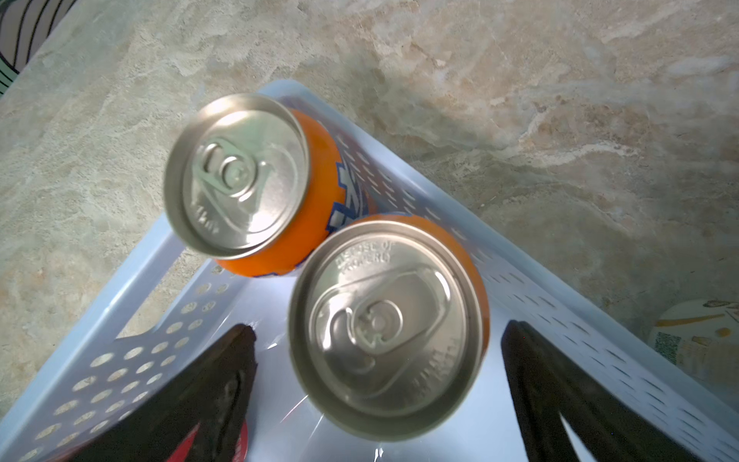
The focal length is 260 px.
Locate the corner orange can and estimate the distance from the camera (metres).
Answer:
[240,175], 0.095 metres

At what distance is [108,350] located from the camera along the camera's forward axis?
14.5 centimetres

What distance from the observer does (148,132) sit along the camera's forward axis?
250mm

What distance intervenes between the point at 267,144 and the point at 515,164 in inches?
6.70

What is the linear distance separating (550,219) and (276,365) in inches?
8.31

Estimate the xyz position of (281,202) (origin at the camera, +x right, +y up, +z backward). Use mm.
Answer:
(-33, 9, -91)

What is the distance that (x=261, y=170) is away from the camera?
0.10 metres

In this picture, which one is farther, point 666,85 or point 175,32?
point 175,32

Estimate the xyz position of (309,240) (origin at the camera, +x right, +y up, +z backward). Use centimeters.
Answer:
(-2.4, -0.4, -9.7)

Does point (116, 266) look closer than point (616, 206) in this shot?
No

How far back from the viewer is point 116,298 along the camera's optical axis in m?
0.13

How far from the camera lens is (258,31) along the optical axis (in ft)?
0.85

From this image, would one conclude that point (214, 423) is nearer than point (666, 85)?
Yes

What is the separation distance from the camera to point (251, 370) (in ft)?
0.32

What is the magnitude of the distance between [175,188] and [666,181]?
0.28 meters

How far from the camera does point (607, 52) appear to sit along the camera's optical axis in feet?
0.65

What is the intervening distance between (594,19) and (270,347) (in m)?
0.34

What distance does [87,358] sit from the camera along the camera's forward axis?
13.6 cm
